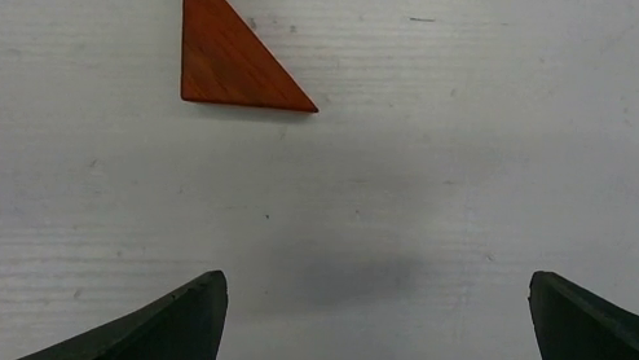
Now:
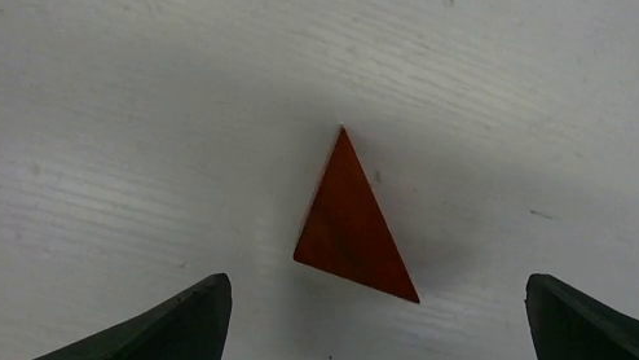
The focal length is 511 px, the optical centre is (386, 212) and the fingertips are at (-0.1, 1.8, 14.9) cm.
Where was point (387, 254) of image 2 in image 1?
[273, 73]
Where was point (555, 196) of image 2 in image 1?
out of view
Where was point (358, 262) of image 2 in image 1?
[247, 86]
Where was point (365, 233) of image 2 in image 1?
[244, 55]
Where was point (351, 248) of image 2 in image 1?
[235, 73]
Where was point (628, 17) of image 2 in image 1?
out of view
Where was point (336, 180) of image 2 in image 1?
[198, 9]
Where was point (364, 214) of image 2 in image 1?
[237, 38]
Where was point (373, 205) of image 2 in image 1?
[243, 27]
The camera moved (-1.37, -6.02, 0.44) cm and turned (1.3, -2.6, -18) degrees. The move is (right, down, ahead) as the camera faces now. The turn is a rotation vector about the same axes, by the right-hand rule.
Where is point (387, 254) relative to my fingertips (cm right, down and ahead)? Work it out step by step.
Same point in image 1: (273, 73)
Lens distortion: small
Corrected for the turn = (273, 73) rotated by (-1.3, 2.6, 18) degrees = (343, 62)
Disparity in y = 62 - 254 = -192 px
Pixels from centre = 62 - 212 = -150 px
Depth = (focal length * move down - pixels from centre * move ahead) / disparity = (511 * (-6.02) - (-150) * 0.44) / (-192) = (-3076.22 - (-66)) / (-192) = -3010.22 / (-192) = 15.7 cm
Right of the camera = (x - centre x) * depth / focal length = (387 - 386) * 15.7 / 511 = 0.0 cm
Down from the camera = (y - centre y) * depth / focal length = (254 - 212) * 15.7 / 511 = 1.3 cm
From the fingertips = (right, down, depth) - fingertips = (0.0, 1.3, 15.7) - (-0.1, 1.8, 14.9) = (0.1, -0.5, 0.8) cm
If I closed now, would that point be between the fingertips? maybe
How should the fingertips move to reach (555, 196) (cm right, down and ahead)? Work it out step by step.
Same point in image 1: out of view, so can't triangulate
Estimated depth ≈ 18.5 cm
Right of the camera = (x - centre x) * depth / focal length = (555 - 386) * 18.5 / 511 = 6.1 cm
Down from the camera = (y - centre y) * depth / focal length = (196 - 212) * 18.5 / 511 = -0.6 cm
From the fingertips = (right, down, depth) - fingertips = (6.1, -0.6, 18.5) - (-0.1, 1.8, 14.9) = (6.2, -2.4, 3.6) cm
If I closed now, would that point be between the fingertips? no
